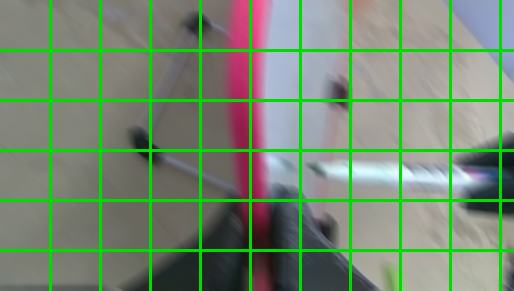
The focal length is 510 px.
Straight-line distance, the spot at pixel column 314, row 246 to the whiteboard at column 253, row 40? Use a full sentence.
As the crow flies, the spot at pixel column 314, row 246 to the whiteboard at column 253, row 40 is 1.7 inches.
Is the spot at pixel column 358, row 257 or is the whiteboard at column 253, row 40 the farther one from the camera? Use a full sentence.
From the camera's viewpoint, the farther of the spot at pixel column 358, row 257 and the whiteboard at column 253, row 40 is the spot at pixel column 358, row 257.
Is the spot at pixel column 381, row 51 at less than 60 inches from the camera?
Yes.
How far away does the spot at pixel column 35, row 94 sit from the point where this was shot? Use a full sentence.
The estimated depth of the spot at pixel column 35, row 94 from the camera is 13.4 inches.
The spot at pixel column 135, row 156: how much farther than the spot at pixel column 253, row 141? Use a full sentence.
Along the optical axis, the spot at pixel column 135, row 156 is offset behind the spot at pixel column 253, row 141 by 10.0 inches.
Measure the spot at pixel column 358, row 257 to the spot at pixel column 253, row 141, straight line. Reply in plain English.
Straight-line distance, the spot at pixel column 358, row 257 to the spot at pixel column 253, row 141: 14.1 inches.
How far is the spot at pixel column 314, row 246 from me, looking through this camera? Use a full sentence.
Judging by eye, the spot at pixel column 314, row 246 is 4.1 inches from the camera.
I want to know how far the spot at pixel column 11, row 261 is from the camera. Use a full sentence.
Relative to the camera, the spot at pixel column 11, row 261 sits at a depth of 11.4 inches.
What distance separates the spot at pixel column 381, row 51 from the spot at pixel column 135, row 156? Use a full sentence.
The real-world distance between the spot at pixel column 381, row 51 and the spot at pixel column 135, row 156 is approximately 14.8 inches.
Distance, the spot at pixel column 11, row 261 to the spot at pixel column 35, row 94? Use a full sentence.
Measured point to point, the spot at pixel column 11, row 261 and the spot at pixel column 35, row 94 are 4.3 inches apart.
